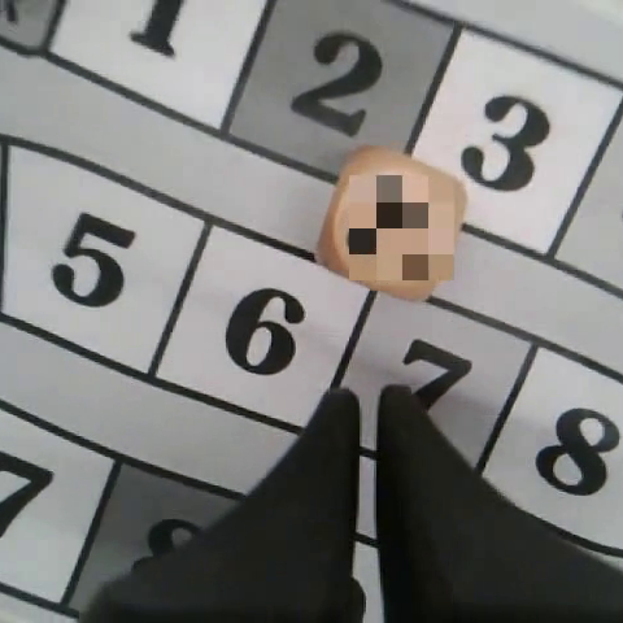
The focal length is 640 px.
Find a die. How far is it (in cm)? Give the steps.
Pixel: (393, 219)
Edge pixels: (374, 290), (417, 162)
Size in the image = sqrt((417 - 374)**2 + (290 - 162)**2) = 135 px
True size ~ 3.0 cm
Distance from the camera = focal length * true size / size in the image = 640 * 3.0 / 135 = 14.2 cm
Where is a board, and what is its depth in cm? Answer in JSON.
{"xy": [143, 327], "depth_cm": 17.1}
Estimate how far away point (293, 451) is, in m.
0.091
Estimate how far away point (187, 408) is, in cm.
17.4
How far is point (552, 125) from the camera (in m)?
0.165
